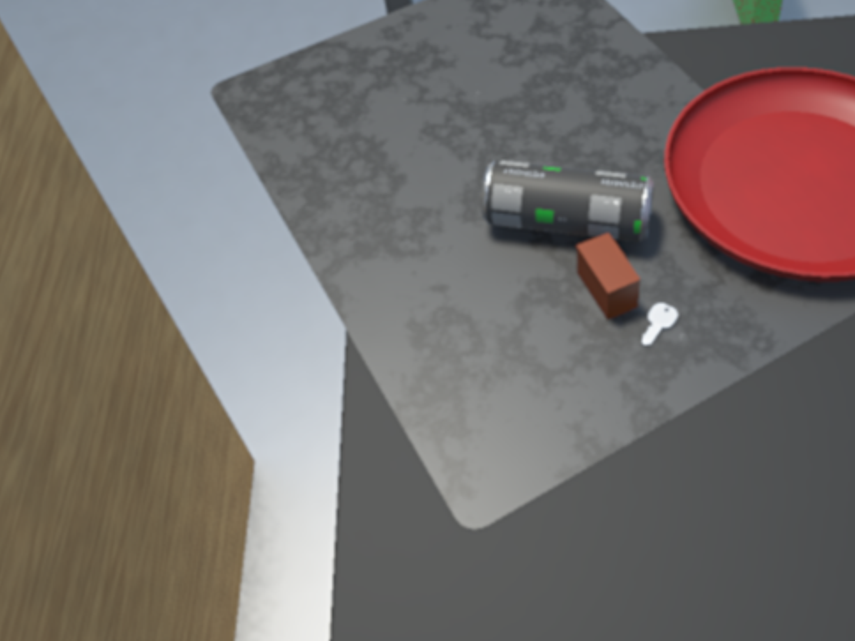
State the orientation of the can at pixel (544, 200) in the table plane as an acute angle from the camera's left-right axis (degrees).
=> 14
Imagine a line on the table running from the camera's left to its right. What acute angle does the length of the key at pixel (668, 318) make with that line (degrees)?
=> 53
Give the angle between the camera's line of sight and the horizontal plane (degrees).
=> 55
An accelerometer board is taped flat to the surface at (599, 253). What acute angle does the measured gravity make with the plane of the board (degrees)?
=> 90
